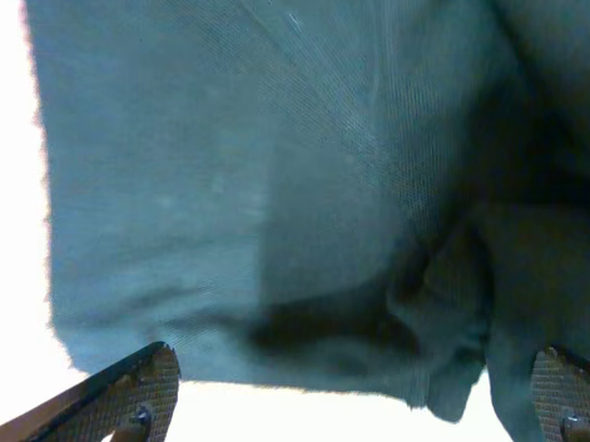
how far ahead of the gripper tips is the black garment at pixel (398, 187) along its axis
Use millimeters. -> around 43 mm
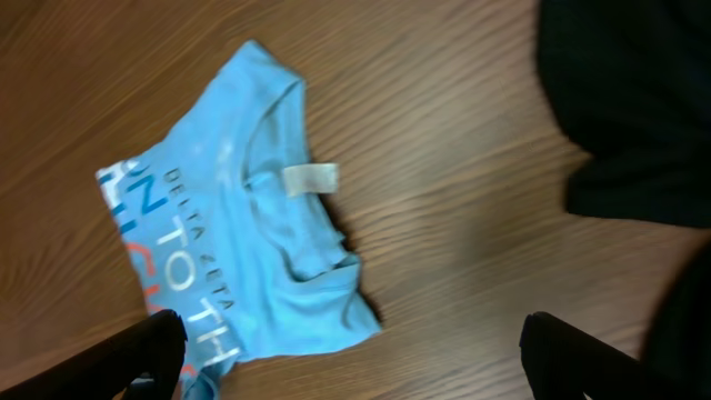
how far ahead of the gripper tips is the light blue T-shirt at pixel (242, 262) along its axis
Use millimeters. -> around 203 mm
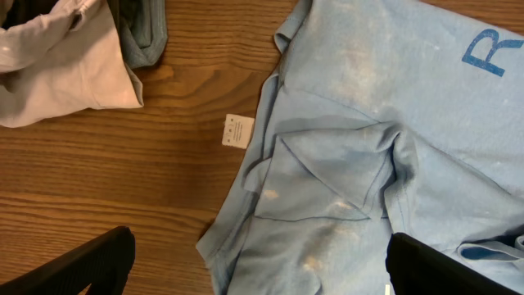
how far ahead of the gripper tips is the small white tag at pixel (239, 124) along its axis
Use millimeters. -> around 140 mm
